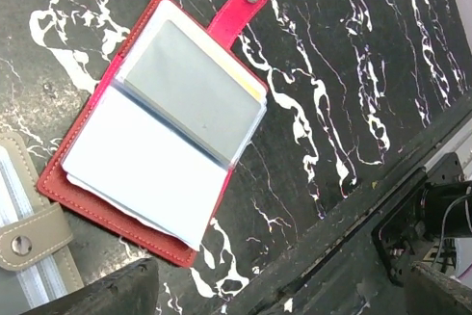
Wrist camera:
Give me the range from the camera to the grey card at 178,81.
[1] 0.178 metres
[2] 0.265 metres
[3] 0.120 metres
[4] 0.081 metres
2
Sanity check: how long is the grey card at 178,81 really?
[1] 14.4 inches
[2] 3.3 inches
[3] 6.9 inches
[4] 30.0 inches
2
